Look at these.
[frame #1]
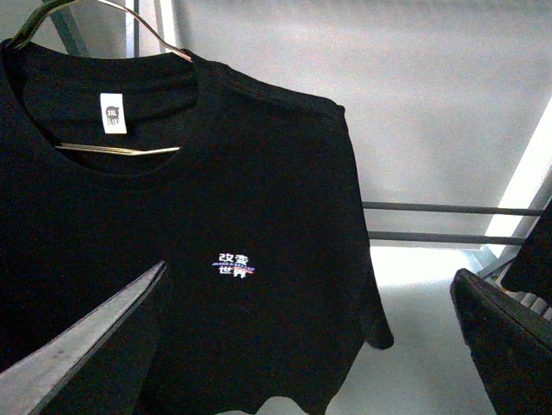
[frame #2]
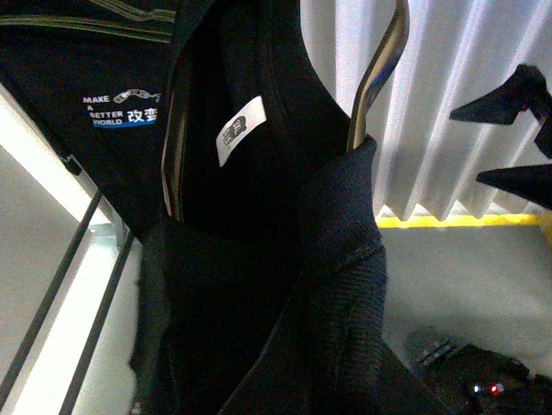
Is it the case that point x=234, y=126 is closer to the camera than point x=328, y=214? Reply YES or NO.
NO
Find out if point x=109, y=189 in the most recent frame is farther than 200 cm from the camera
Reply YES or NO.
NO
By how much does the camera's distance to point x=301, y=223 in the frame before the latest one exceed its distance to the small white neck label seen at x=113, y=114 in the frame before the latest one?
Something like 5.8 cm.
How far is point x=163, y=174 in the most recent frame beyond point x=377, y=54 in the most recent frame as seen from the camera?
8.3 cm, approximately.
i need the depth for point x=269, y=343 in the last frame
Looks like 6.3 cm.
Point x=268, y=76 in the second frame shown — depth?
13.7 cm.
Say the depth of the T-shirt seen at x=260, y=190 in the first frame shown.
It's 31.5 cm away.
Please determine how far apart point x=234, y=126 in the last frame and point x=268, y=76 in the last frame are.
About 3.3 cm.
